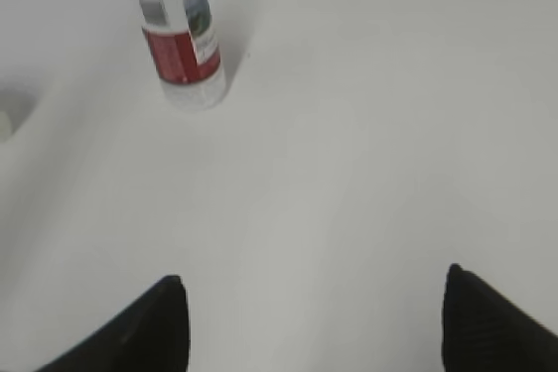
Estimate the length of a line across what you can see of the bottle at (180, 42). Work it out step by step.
Actual size ≈ 5.9 cm
Endpoints: (149, 50), (215, 34)
Size in pixels = √((215 − 149)² + (50 − 34)²) = 68 px
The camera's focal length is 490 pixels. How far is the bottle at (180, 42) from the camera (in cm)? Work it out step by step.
Depth = focal length × actual size / size in pixels = 490 × 5.9 / 68 = 42.5 cm
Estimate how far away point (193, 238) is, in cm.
40.3
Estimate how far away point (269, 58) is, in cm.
53.4
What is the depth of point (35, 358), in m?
0.35
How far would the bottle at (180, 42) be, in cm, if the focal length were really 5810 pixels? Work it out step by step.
Depth = focal length × actual size / size in pixels = 5810 × 5.9 / 68 = 504.1 cm
